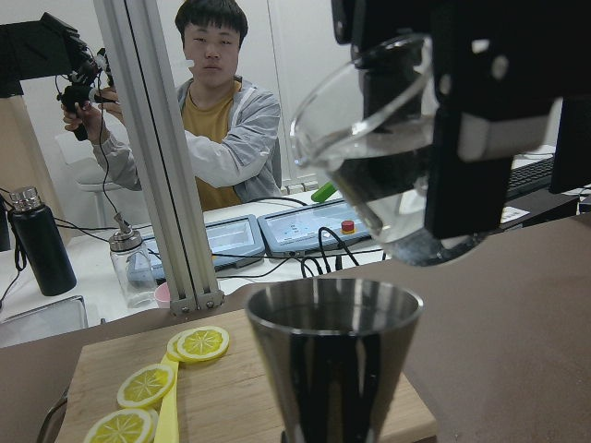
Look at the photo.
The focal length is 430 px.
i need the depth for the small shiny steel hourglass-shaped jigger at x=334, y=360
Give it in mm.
135
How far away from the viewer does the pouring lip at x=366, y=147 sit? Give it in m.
0.136
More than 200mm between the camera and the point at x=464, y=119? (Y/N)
N
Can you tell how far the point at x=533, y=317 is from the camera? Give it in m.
0.487
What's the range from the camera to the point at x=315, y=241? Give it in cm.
90.7
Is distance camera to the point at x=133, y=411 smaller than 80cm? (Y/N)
Y
